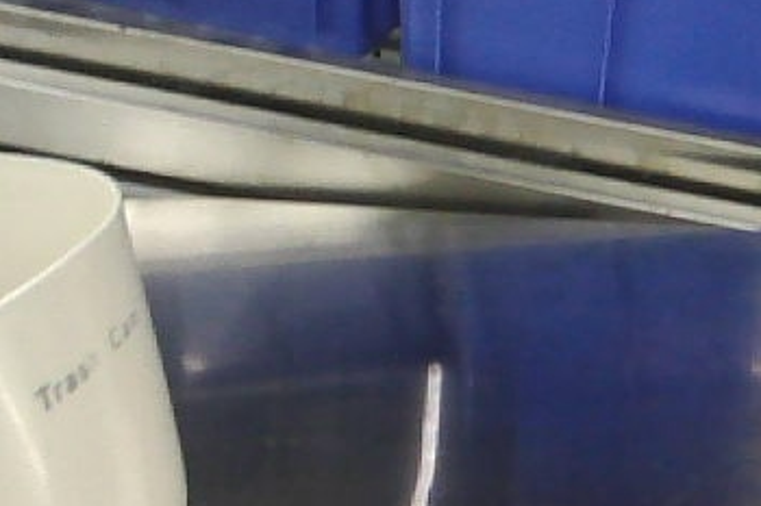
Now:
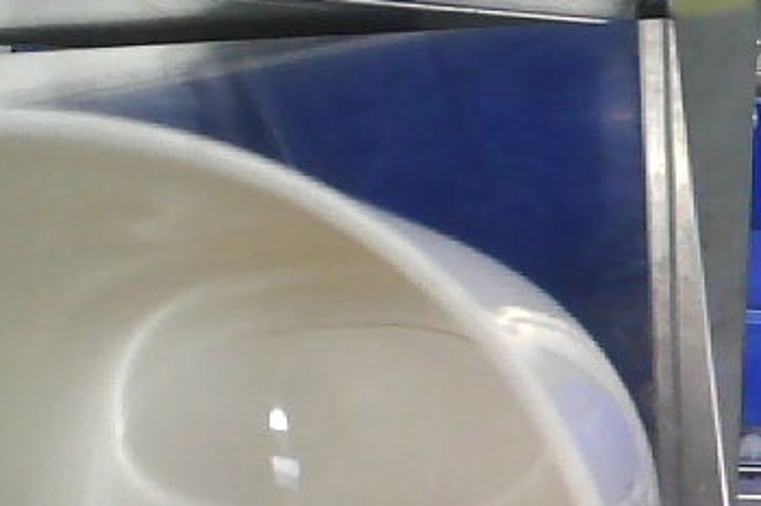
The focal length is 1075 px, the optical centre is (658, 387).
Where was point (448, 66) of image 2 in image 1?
[637, 251]
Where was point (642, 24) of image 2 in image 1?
out of view
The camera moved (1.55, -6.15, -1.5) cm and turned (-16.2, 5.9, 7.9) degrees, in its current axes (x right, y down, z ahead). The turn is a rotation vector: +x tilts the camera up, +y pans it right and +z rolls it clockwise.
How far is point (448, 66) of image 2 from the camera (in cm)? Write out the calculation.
In image 1: (637, 251)
Lens distortion: small
Without the rotation = (637, 251) rotated by (16.2, -5.9, -7.9) degrees = (476, -68)
Parallax in y = -68 - 66 = -134 px
Pixels from centre = -68 - 387 = -455 px
Depth = (focal length × move down - pixels from centre × move ahead) / parallax = (1075 × (-6.15) - (-455) × (-1.5)) / (-134) = (-6611.25 - 682.5) / (-134) = -7293.75 / (-134) = 54.4 cm
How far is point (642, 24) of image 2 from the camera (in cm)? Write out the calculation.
In image 1: out of view, so can't triangulate
Estimated depth ≈ 56.5 cm
